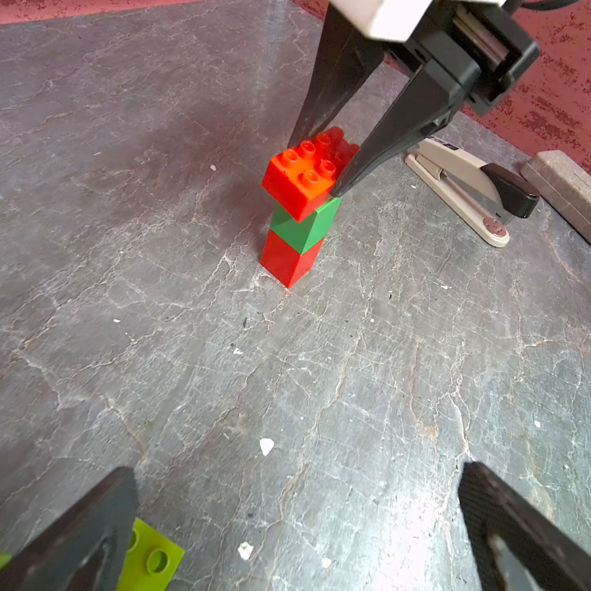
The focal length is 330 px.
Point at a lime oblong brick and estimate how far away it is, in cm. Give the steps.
Pixel: (300, 235)
Edges: (272, 230), (331, 224)
Apparent span = sqrt((331 - 272)^2 + (230 - 224)^2) = 59 px
Physical span ≈ 4.2 cm
Distance = focal length * physical span / apparent span = 330 * 4.2 / 59 = 23.5 cm
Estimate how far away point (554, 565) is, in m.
0.06
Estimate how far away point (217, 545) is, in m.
0.17
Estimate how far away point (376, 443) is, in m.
0.22
